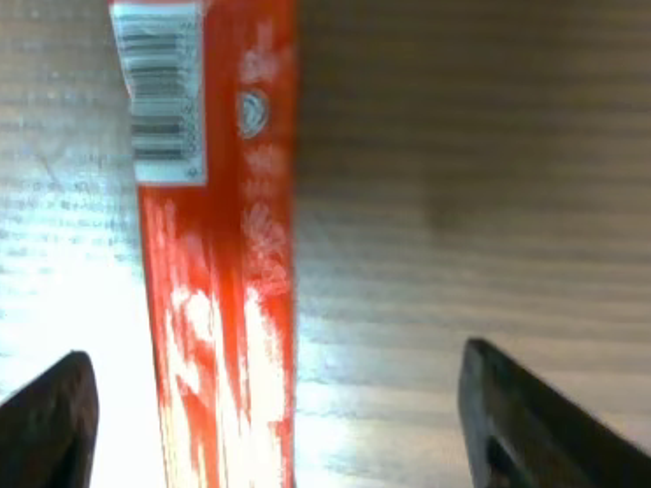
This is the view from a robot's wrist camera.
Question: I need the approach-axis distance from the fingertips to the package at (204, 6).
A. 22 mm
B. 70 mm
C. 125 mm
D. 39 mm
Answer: A

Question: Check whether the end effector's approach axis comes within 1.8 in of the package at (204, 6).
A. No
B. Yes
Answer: A

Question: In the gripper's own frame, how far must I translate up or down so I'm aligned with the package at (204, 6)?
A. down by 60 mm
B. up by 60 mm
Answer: B

